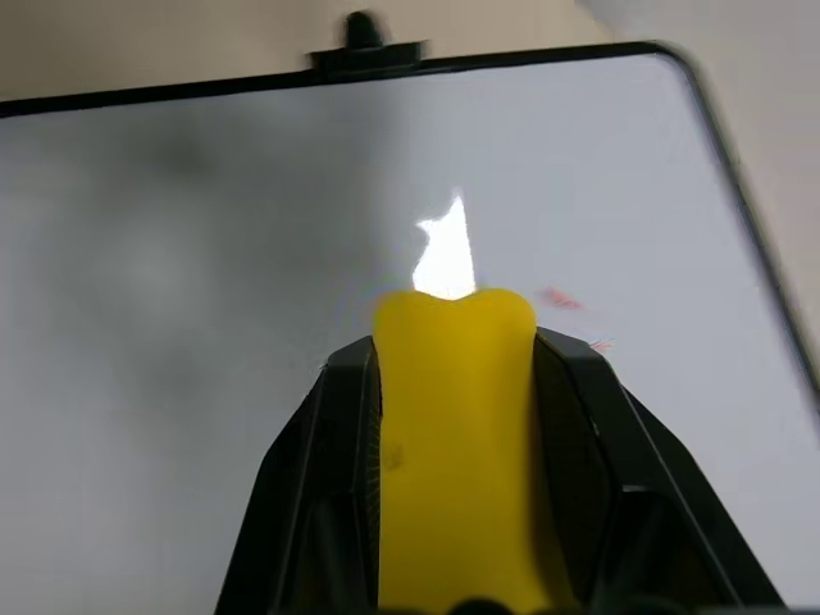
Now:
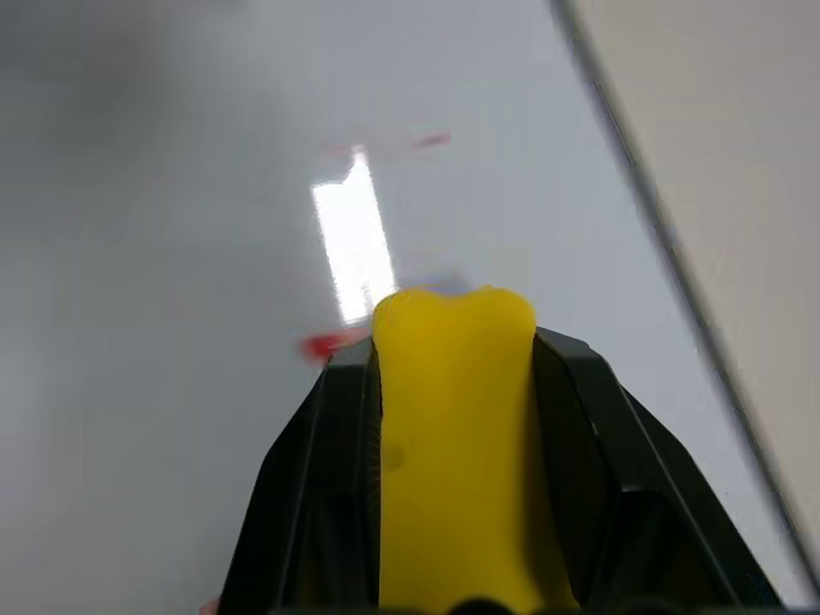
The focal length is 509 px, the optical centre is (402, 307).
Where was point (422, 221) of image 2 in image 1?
hidden
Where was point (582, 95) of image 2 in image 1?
[735, 215]
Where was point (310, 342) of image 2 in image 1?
hidden
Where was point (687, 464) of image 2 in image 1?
on the gripper
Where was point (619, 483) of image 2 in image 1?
on the gripper
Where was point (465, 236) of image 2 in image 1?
hidden
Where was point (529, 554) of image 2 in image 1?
on the gripper
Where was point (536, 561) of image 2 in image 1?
on the gripper
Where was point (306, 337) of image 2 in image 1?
hidden
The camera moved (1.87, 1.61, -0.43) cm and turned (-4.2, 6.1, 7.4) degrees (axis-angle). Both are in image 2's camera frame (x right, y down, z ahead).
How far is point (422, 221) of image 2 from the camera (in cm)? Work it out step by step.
Same point in image 1: hidden, so can't triangulate
Depth by eye ≈ 13.2 cm
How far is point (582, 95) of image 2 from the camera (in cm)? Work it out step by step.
Same point in image 1: (735, 215)
Lens distortion: small
With the camera's turn undone = (735, 215) rotated by (4.2, -6.1, -7.4) degrees = (652, 145)
Disparity in x = 652 - 582 = 70 px
Pixels from centre = 652 - 402 = 250 px
Depth = (focal length * move right - pixels from centre * move ahead) / disparity = (509 * 1.87 - 250 * (-0.43)) / 70 = (951.83 - (-107.5)) / 70 = 1059.33 / 70 = 15.1 cm
